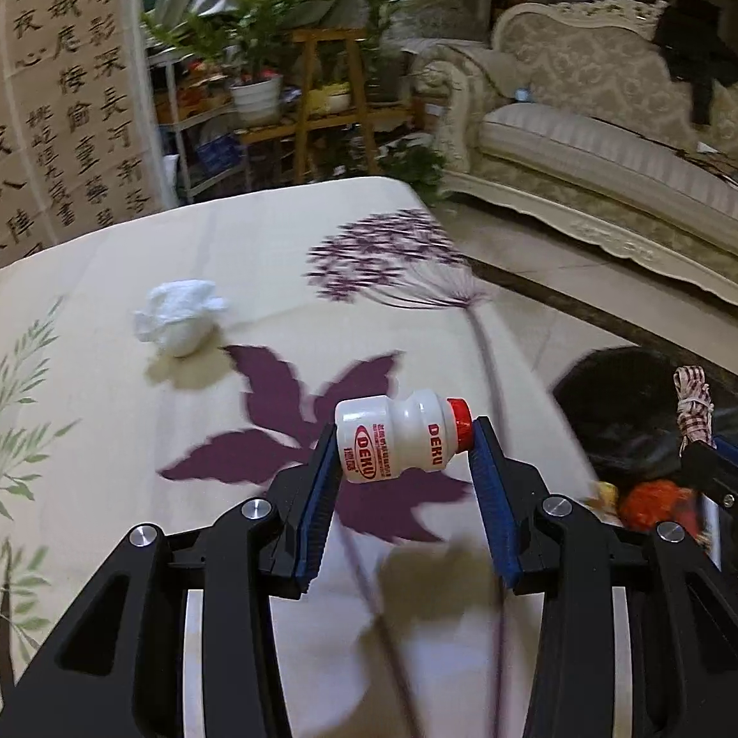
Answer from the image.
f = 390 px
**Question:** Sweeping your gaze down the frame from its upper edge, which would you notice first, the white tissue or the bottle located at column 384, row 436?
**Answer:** The white tissue

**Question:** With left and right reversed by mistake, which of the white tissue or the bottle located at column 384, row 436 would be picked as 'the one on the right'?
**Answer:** The white tissue

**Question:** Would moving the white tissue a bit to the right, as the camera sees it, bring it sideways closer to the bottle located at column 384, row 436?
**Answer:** Yes

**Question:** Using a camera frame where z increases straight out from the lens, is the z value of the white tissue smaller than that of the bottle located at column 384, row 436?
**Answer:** No

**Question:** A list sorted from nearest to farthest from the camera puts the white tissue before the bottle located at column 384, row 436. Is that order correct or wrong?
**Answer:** Wrong

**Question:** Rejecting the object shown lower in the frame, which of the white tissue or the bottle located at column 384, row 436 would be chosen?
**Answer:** The white tissue

